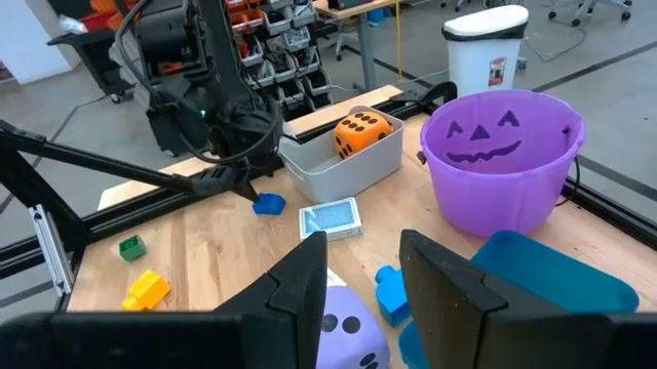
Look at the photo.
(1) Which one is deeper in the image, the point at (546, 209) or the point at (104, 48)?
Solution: The point at (104, 48), it's more distant.
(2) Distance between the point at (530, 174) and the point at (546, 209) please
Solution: Approximately 89 mm.
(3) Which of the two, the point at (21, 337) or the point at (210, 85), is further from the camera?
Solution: The point at (210, 85) sits farther back.
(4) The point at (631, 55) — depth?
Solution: 2468 mm or so.
